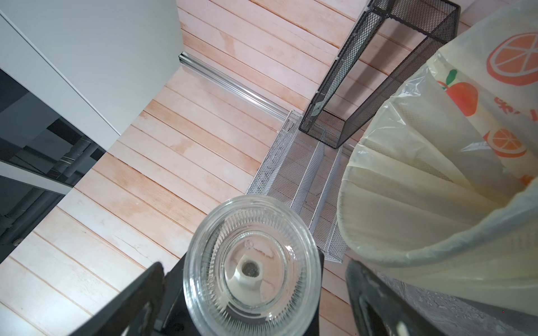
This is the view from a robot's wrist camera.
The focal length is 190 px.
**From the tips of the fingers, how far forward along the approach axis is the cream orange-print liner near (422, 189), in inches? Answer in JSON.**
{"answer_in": 7.2}

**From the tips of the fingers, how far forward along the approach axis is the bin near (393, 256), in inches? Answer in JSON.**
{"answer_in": 1.7}

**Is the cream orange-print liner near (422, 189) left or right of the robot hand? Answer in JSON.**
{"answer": "right"}

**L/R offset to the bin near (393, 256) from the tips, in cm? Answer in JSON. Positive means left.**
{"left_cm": -10.9}

